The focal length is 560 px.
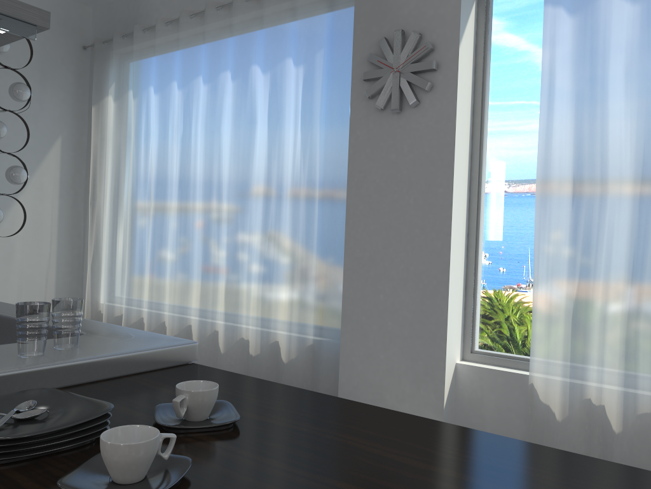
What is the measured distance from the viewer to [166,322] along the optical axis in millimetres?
4916

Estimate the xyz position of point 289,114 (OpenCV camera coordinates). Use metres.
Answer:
(-0.27, -0.96, 4.17)

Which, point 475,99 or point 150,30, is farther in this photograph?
point 150,30

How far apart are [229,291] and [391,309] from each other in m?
1.46

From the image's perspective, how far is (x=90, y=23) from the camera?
5804 millimetres

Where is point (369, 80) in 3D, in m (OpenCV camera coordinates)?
(0.29, -1.06, 3.65)

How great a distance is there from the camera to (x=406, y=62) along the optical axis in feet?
11.3

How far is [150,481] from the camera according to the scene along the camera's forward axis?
0.75 meters

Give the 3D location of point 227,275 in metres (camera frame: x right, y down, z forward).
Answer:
(-0.76, 0.24, 4.41)

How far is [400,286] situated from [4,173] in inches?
154

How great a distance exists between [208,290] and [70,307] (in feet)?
10.8

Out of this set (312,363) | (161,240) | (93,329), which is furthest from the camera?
(161,240)

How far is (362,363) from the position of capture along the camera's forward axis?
3635 mm

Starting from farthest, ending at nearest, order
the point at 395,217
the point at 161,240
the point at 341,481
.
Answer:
the point at 161,240 → the point at 395,217 → the point at 341,481

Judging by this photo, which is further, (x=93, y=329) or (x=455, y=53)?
(x=455, y=53)

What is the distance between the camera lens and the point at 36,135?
5396 millimetres

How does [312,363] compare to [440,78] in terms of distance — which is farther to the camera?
[312,363]

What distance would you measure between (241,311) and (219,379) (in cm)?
308

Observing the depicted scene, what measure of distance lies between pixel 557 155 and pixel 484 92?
2.25ft

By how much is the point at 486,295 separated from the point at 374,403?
0.98 metres

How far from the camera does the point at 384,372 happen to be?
3.54 metres

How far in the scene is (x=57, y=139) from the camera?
5563mm

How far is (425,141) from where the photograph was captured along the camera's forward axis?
11.2 ft
